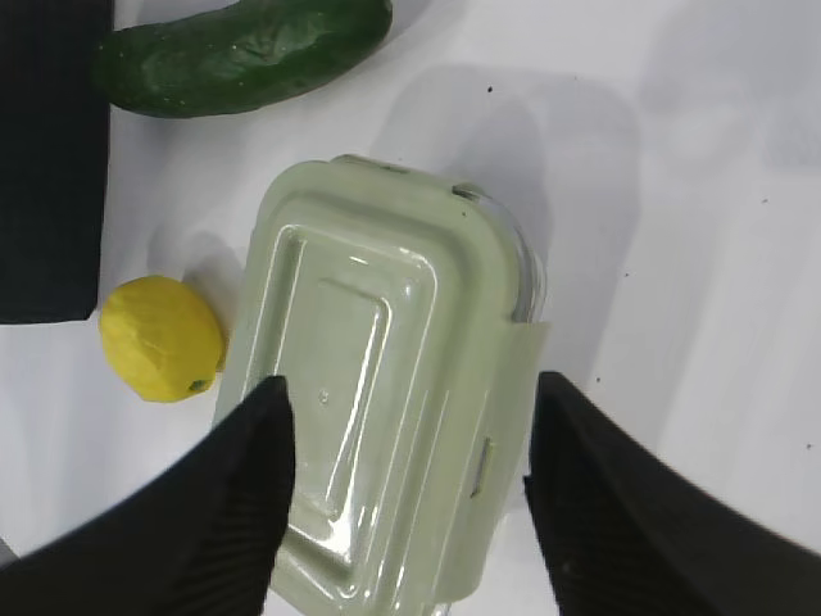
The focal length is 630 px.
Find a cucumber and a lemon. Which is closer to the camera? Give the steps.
Cucumber: pixel (246, 57), depth ≈ 24.8 cm
Lemon: pixel (163, 345), depth ≈ 27.6 cm
Comparison: 24.8 < 27.6
Answer: cucumber
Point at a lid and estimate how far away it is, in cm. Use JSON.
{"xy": [389, 294], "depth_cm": 18.4}
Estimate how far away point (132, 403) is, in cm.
35.3
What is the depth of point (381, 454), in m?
0.185
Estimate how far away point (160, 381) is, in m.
0.277
